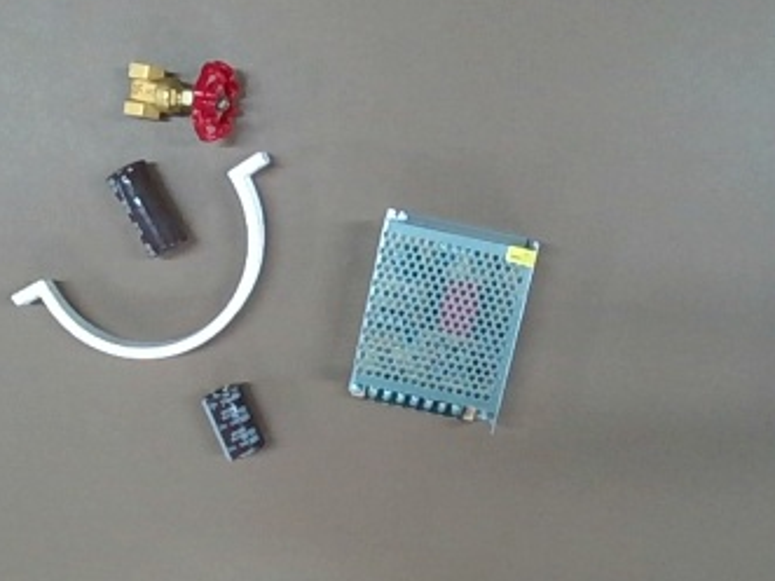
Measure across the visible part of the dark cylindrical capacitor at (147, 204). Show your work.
Actual span ~ 6.6 cm
Edge pixels: (127, 165), (174, 254)
Apparent span = sqrt((174 - 127)**2 + (254 - 165)**2) = 101 px
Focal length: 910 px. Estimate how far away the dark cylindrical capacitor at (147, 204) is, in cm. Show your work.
Distance = focal length * actual span / apparent span = 910 * 6.6 / 101 = 59.5 cm
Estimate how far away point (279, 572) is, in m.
0.660
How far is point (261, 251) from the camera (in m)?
0.610
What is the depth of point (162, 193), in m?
0.623
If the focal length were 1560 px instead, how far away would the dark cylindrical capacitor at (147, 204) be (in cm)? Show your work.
Distance = focal length * actual span / apparent span = 1560 * 6.6 / 101 = 101.9 cm
